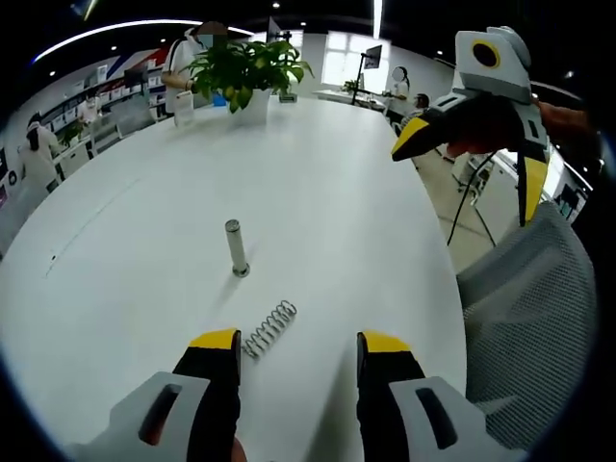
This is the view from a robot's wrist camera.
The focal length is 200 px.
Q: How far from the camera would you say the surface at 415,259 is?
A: Its depth is about 21.8 centimetres.
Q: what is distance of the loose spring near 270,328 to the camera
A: Depth: 15.0 centimetres.
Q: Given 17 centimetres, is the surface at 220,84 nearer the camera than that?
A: No.
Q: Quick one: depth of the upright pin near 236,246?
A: Close to 15.9 centimetres.
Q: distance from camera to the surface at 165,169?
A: I'd estimate 33.4 centimetres.
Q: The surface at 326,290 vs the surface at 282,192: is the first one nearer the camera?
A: Yes.
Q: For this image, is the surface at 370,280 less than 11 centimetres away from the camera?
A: No.
